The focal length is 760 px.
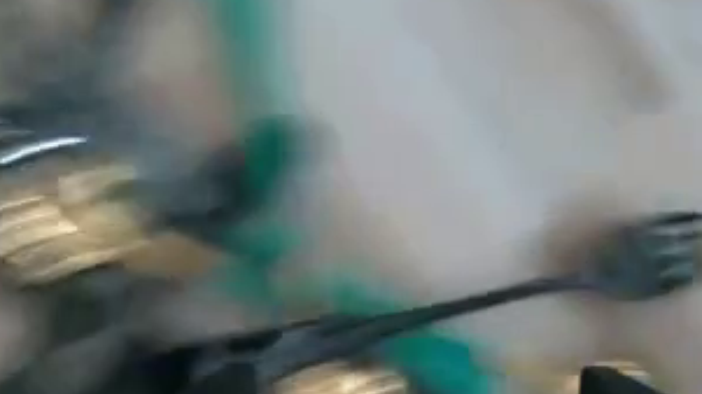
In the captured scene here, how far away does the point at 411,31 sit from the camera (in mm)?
247

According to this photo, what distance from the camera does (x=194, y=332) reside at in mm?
207

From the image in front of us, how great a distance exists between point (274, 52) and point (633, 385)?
16.3 centimetres

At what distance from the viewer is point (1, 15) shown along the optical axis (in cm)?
21.1

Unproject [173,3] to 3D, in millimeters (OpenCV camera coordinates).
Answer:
(-51, -55, 226)

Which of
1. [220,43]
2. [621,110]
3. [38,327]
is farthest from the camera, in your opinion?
[621,110]

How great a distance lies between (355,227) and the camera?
228 millimetres

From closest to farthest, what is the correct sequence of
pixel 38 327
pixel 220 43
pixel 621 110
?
pixel 38 327 → pixel 220 43 → pixel 621 110

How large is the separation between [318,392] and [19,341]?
0.262ft

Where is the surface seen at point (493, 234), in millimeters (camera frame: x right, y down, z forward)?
(45, 12, 242)

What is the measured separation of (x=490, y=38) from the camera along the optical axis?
0.255 metres

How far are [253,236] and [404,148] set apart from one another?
5.6cm

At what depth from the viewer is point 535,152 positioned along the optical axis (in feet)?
0.827

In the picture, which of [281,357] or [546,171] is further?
[546,171]

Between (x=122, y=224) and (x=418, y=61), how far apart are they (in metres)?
0.107

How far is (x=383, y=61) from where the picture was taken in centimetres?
24.2

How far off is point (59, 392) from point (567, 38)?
0.196 metres

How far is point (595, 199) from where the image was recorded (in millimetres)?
256

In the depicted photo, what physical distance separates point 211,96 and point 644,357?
16.3 centimetres

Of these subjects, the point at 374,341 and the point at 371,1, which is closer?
the point at 374,341

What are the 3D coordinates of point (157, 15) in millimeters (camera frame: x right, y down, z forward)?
(-55, -51, 223)

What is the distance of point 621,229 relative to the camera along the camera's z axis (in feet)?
0.840
